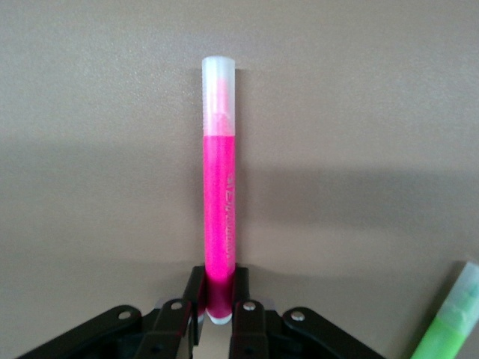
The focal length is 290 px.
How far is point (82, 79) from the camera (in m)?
0.150
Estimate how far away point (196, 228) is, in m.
0.160
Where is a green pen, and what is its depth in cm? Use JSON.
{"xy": [456, 318], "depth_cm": 15.1}
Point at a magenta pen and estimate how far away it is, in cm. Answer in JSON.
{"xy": [218, 67], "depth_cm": 13.1}
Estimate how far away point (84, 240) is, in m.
0.166
